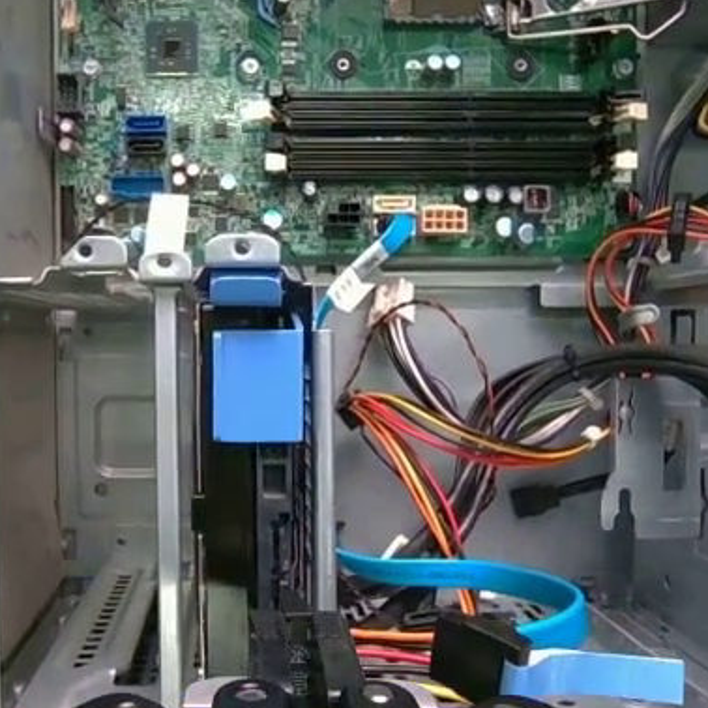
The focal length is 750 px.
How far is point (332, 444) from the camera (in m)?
0.185
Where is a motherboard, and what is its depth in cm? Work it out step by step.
Location: (295, 64)
Opposite edges: (59, 82), (635, 82)
Apparent span = 635 - 59 = 576 px
Physical span: about 24.2 cm
Distance from the camera = focal length * physical span / apparent span = 750 * 24.2 / 576 = 31.5 cm
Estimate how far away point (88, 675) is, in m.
0.214
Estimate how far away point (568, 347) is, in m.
0.273
